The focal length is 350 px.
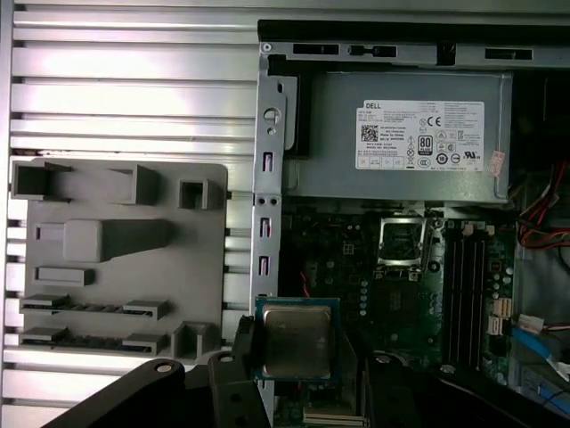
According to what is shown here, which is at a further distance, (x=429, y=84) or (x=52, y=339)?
(x=52, y=339)

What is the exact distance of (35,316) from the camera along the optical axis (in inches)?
15.11

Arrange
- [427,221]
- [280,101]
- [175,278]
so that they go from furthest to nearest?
1. [175,278]
2. [427,221]
3. [280,101]

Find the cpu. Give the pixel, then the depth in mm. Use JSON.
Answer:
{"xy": [296, 339], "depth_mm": 157}

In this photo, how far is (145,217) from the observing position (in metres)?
0.379

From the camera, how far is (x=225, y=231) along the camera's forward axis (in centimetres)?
38.0

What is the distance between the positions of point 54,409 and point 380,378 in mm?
442

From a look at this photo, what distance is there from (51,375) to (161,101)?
0.331 m

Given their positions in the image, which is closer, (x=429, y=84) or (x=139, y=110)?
(x=429, y=84)

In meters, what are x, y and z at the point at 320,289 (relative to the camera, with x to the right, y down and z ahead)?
(0.038, 0.070, 0.361)

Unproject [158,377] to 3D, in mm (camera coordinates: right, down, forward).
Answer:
(-33, 42, 94)

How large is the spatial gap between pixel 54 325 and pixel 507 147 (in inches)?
17.78

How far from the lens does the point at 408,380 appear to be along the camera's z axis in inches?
4.25

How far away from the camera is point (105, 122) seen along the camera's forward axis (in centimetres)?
38.8

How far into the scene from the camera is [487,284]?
354 mm

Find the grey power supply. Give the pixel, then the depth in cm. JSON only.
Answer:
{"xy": [401, 134], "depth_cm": 21.6}

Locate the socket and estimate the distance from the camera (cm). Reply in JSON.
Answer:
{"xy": [401, 243], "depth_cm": 35.7}

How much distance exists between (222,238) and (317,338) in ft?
0.777

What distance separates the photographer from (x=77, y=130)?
0.389m

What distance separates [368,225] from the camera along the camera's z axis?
1.178 feet
